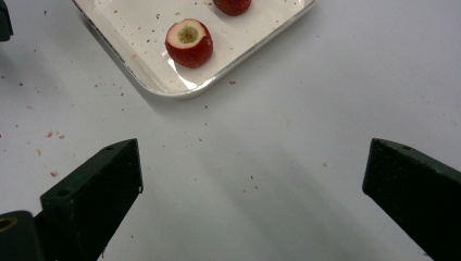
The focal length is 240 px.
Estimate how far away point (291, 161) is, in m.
0.142
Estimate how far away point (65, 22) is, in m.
0.192
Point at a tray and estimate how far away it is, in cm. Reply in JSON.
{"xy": [132, 23], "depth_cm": 18.3}
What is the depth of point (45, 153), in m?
0.152
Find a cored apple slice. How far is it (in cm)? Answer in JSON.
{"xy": [187, 40], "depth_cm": 15.0}
